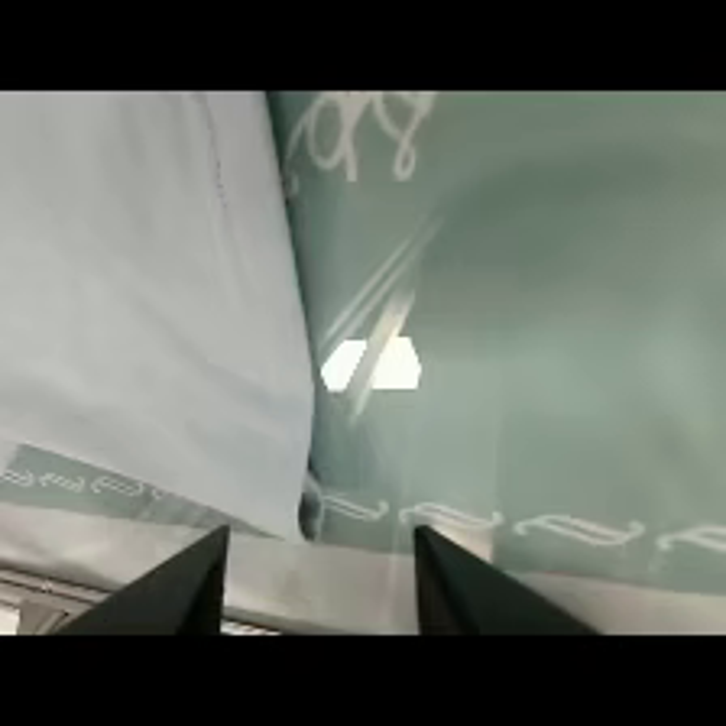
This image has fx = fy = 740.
[request] What's the camera's distance to the spot at (147, 153)?
a: 18.2 centimetres
b: 12.3 centimetres
c: 8.3 centimetres
[reply] a
[request] Let me know the depth of the spot at (461, 416).
a: 13.6 centimetres
b: 19.6 centimetres
[reply] b
[request] dist the spot at (209, 238) to the spot at (461, 416)?
a: 16.7 centimetres
b: 8.1 centimetres
c: 11.6 centimetres
[reply] b
[request] Not the pixel distance, the real one: how far is the spot at (682, 491) from the spot at (526, 523)?
a: 1.0 centimetres
b: 4.5 centimetres
c: 0.5 centimetres
d: 2.1 centimetres
[reply] b
[request] Estimate how far from the lens the spot at (209, 238) is.
a: 19.1 centimetres
b: 29.8 centimetres
[reply] a
[request] Estimate how far from the lens the spot at (384, 397) is.
a: 95.4 centimetres
b: 205.9 centimetres
c: 44.2 centimetres
d: 20.5 centimetres
[reply] d
